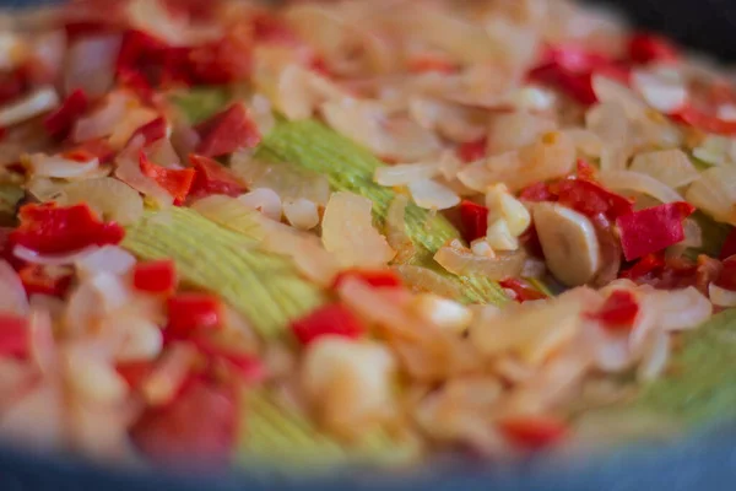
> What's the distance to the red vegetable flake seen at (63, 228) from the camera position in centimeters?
17.9 cm from the camera.
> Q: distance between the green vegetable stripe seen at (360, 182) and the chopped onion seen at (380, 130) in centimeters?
About 1.7 cm, straight-line.
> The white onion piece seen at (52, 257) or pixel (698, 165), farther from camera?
I'd go with pixel (698, 165).
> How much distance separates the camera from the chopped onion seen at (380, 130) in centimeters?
It's about 21.0 cm away.
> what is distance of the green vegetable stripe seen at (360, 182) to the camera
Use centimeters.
19.7 cm.
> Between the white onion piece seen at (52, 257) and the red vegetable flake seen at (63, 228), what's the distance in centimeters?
Close to 0.5 cm.
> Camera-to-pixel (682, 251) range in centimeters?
Estimated at 19.5 cm.
